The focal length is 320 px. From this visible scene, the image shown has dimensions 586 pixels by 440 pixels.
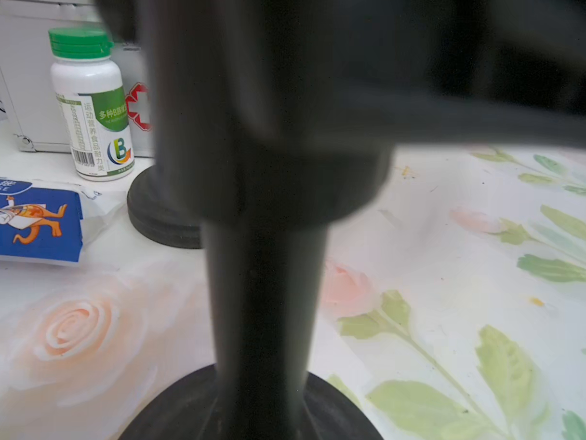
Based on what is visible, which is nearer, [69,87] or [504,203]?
[69,87]

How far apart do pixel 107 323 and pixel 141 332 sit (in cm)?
2.1

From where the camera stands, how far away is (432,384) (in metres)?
0.166

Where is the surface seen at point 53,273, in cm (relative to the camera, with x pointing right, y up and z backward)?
(-14.9, -3.1, -18.7)

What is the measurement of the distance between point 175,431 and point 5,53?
326mm

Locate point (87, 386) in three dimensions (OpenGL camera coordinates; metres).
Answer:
(-0.095, -0.072, -0.138)

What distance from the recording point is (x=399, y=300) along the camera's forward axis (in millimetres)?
210

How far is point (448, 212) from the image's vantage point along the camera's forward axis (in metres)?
0.309

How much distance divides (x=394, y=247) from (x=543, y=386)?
112mm

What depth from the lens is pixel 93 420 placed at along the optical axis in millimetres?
128

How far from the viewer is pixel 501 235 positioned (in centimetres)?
28.7

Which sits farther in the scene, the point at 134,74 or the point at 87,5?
the point at 134,74

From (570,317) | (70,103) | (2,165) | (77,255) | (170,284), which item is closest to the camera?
(77,255)

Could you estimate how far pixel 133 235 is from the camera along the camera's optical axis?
225 mm

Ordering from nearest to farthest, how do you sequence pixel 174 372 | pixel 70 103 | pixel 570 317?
pixel 174 372, pixel 570 317, pixel 70 103

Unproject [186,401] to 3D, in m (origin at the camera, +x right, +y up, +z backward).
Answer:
(-0.046, -0.073, -0.133)

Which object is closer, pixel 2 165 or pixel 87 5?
pixel 87 5

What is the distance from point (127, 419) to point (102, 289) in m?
0.080

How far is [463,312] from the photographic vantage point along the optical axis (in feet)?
0.688

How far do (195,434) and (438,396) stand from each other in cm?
11.5

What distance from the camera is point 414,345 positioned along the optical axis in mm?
184

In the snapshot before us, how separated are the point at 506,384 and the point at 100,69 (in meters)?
0.325

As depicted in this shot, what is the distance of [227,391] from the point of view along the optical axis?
0.062m
